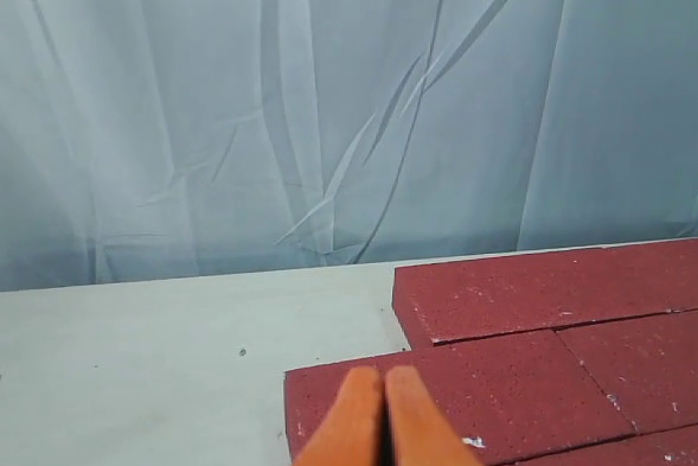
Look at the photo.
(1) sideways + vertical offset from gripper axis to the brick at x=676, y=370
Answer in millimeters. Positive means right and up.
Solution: [240, -181]
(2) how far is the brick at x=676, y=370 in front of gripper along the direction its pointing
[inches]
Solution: 12.4
